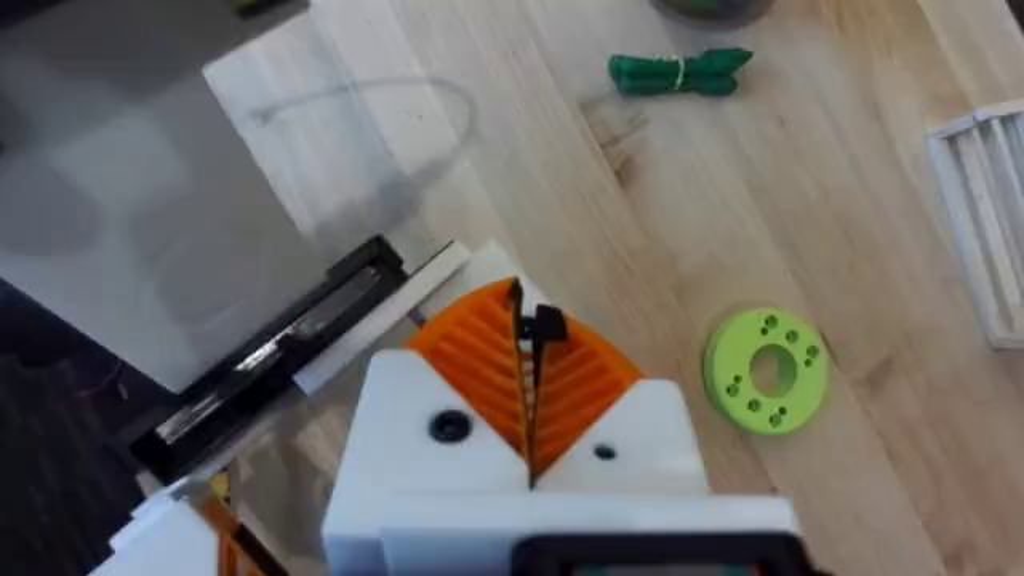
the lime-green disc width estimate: 90 mm
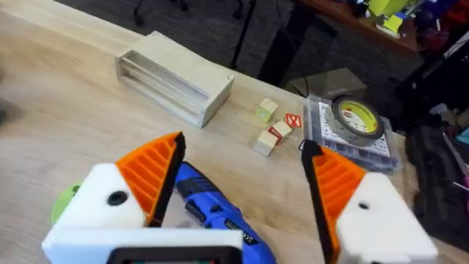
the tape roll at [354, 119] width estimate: 106 mm
